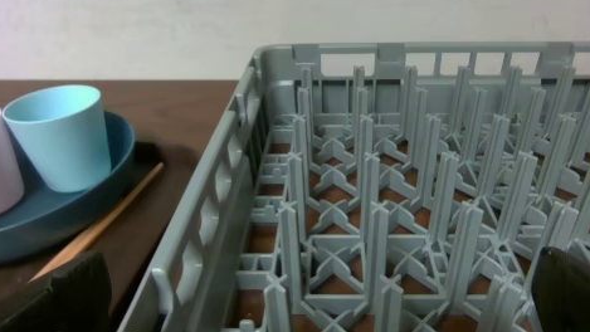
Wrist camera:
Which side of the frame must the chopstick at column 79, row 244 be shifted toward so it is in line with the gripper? right
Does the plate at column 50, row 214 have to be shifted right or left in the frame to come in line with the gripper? right
